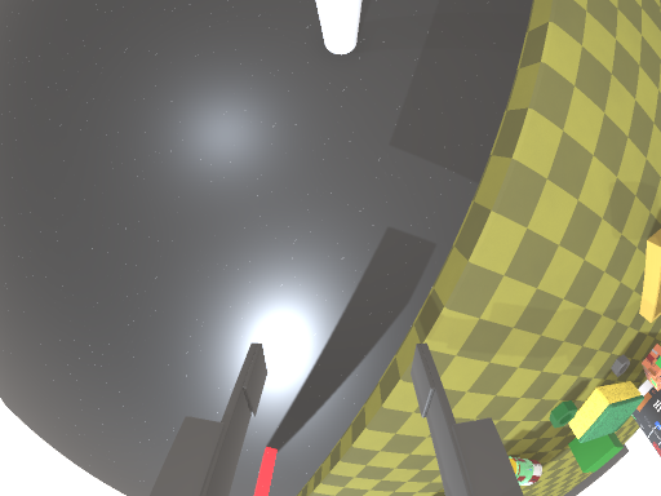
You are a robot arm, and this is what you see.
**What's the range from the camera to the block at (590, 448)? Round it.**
0.19 meters.

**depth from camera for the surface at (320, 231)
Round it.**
0.87 meters.

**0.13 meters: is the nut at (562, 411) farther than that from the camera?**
Yep.

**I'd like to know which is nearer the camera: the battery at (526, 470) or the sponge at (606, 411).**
The sponge.

